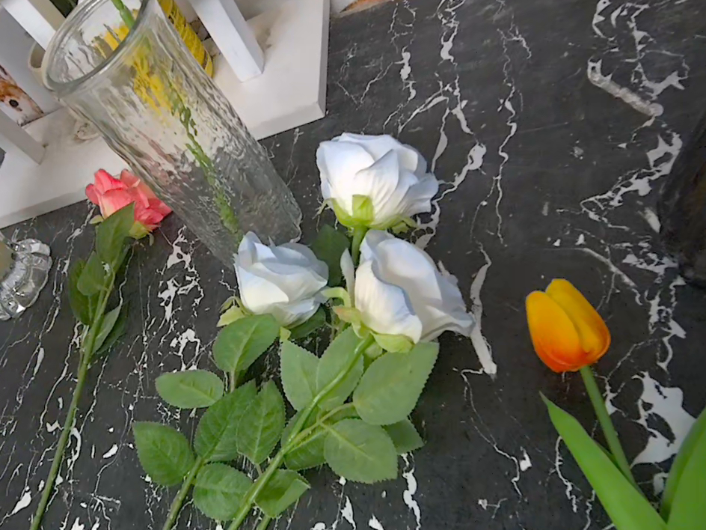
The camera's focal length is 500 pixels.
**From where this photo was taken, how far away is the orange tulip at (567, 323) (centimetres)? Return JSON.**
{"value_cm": 27.5}

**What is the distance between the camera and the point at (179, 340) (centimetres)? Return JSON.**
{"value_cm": 40.3}

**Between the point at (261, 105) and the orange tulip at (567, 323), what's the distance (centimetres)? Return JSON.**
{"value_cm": 33.1}

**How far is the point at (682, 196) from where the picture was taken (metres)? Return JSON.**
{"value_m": 0.275}

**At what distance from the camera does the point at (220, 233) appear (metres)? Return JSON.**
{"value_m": 0.358}

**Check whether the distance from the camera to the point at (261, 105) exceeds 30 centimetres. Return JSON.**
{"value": true}

